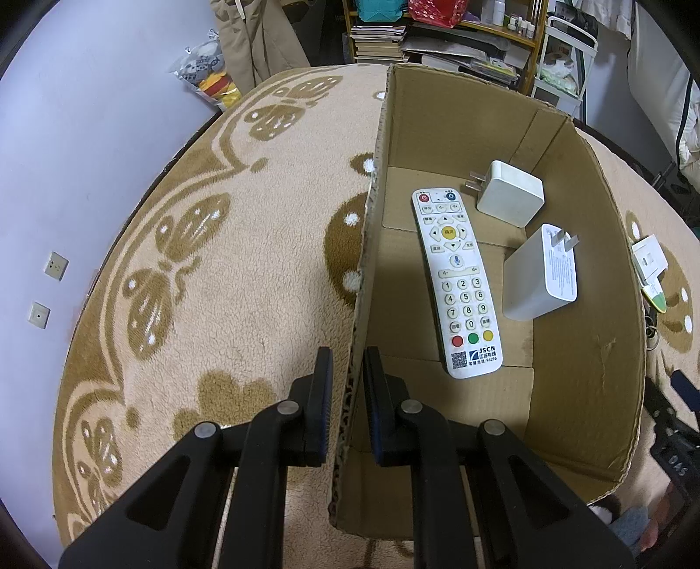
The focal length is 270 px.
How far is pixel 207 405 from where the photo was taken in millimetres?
178

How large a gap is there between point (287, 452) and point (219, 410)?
0.15 metres

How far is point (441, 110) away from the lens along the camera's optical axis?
6.17 inches

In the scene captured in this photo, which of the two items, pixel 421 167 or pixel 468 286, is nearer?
pixel 468 286

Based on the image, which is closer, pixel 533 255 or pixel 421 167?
pixel 533 255

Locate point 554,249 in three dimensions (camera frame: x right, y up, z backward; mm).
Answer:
(131, 23, -133)

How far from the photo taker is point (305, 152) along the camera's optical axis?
26.5 centimetres

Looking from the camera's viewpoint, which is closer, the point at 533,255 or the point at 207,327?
the point at 533,255

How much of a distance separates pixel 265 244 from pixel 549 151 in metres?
0.25

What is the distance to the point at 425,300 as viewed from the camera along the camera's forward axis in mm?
184

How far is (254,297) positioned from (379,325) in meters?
0.10

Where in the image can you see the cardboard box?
(367, 272)

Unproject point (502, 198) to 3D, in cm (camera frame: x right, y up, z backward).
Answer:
(12.4, 7.0, -18.2)

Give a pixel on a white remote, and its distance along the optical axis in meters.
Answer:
(455,285), 0.172 meters

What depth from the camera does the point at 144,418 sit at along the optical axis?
0.581 ft

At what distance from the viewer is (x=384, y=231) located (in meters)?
0.20

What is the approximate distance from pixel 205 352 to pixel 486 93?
289 millimetres

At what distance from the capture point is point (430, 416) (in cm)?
7.1

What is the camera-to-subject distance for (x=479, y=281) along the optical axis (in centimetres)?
17.1
